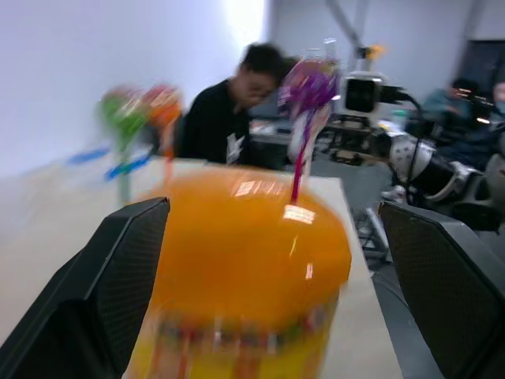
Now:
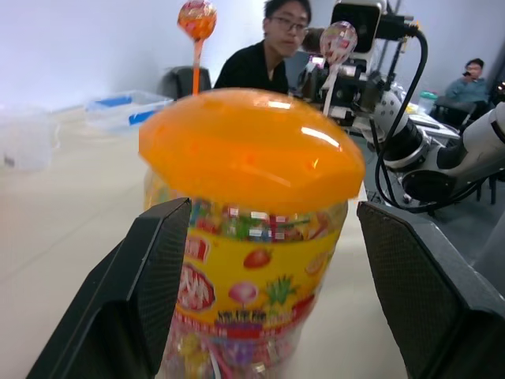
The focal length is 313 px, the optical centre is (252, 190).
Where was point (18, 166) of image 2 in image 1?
out of view
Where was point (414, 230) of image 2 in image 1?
on the gripper
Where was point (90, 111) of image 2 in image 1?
[64, 170]
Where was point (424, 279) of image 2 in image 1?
on the gripper
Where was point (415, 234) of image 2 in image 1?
on the gripper
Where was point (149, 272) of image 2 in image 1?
on the gripper
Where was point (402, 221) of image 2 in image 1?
on the gripper
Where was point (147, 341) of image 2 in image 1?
on the gripper
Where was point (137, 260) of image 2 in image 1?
on the gripper
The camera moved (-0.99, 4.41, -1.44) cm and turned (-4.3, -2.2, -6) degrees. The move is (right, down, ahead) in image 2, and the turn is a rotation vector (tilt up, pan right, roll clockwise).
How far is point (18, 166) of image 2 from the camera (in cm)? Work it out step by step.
Match in image 1: out of view, so can't triangulate
Depth by eye ≈ 45.8 cm
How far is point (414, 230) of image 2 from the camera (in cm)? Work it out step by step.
Match in image 1: it moves with the camera, so can't triangulate
Depth by eye ≈ 7.2 cm
